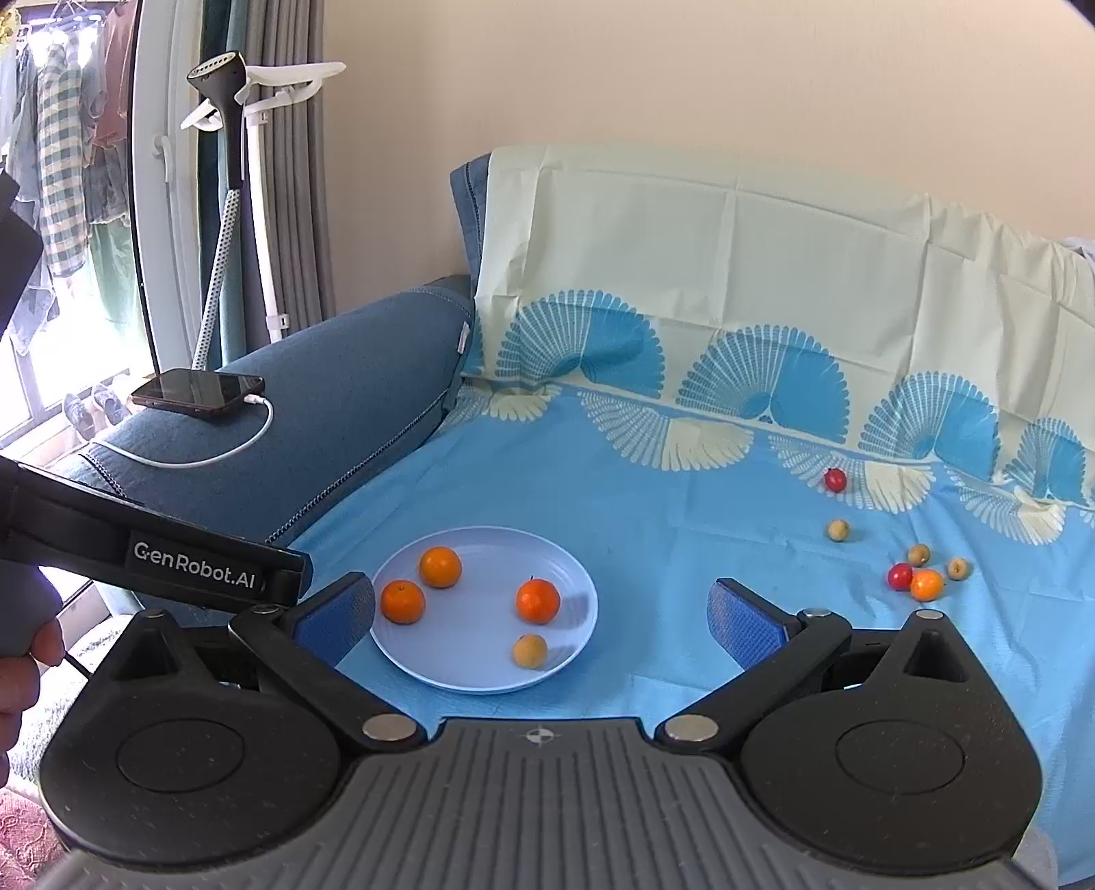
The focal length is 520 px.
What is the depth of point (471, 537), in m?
0.492
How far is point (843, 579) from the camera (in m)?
0.461
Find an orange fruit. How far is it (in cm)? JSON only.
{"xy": [401, 598], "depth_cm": 40.1}
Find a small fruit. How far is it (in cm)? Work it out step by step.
Location: (439, 567)
Opposite edges: (418, 567), (461, 567)
Span in the image = 461 − 418 = 43 px
Physical span ≈ 3.9 cm
Distance from the camera = focal length × physical span ÷ span in the image = 520 × 3.9 ÷ 43 = 47.2 cm
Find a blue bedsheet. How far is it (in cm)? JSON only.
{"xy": [541, 465], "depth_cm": 63.6}
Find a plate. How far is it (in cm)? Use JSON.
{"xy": [458, 647], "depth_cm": 39.2}
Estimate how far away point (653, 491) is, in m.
0.599
